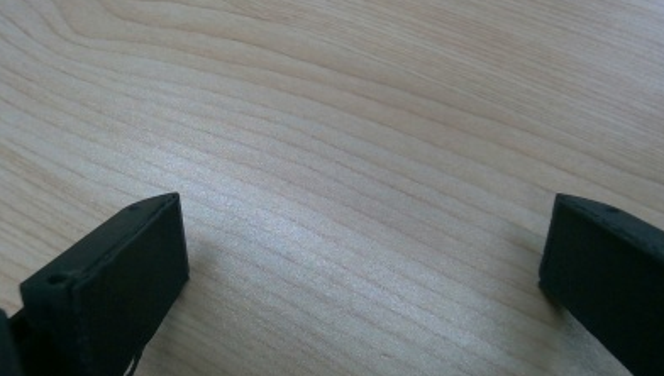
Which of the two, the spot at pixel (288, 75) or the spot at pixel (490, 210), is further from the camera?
the spot at pixel (288, 75)
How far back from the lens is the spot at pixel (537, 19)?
13.9 cm
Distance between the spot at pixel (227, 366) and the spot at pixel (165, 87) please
9.2 cm
